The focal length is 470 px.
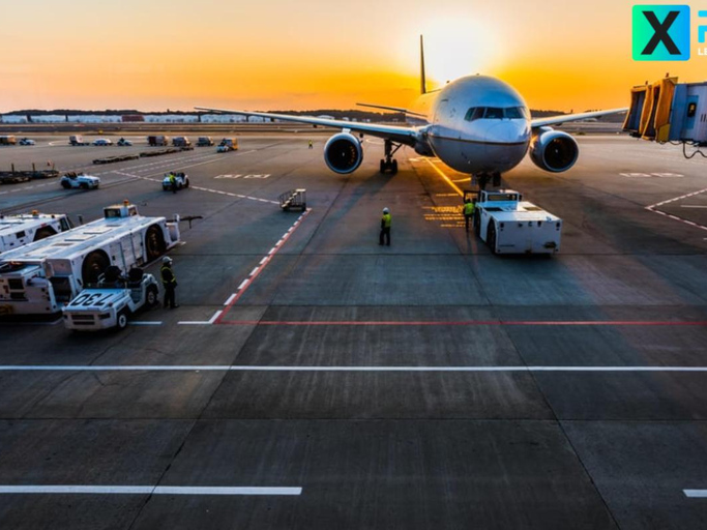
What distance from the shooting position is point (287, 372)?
11.3 meters

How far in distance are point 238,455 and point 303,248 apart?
1414 cm

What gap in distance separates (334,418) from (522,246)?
13.7 meters

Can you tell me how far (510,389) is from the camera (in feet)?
34.3

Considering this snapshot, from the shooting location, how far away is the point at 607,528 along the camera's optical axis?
687cm

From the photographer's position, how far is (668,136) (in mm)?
28087

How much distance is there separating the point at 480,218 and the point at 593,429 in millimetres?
15205

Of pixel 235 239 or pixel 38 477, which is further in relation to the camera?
pixel 235 239

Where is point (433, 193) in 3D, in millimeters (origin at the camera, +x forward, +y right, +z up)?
(36454, 6177, 5592)

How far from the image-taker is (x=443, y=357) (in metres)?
12.0

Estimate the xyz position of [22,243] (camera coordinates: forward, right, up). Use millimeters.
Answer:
(19036, -13649, 875)

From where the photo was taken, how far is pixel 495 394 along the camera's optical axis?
10.3 m

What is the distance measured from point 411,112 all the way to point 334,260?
3130 cm

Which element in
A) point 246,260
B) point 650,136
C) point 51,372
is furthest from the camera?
point 650,136

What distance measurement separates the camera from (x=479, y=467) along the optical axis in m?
8.08

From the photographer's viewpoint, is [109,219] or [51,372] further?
[109,219]

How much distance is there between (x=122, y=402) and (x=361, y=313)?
23.7 ft

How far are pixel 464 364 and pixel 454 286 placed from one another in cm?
580

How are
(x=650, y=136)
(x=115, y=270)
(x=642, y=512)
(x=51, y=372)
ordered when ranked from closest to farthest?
1. (x=642, y=512)
2. (x=51, y=372)
3. (x=115, y=270)
4. (x=650, y=136)

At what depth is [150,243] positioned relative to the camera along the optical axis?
2054 centimetres

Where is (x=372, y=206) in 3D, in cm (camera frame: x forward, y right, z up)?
(3115, 123, 389)

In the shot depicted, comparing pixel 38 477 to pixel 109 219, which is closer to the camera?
pixel 38 477

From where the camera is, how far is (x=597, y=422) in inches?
367
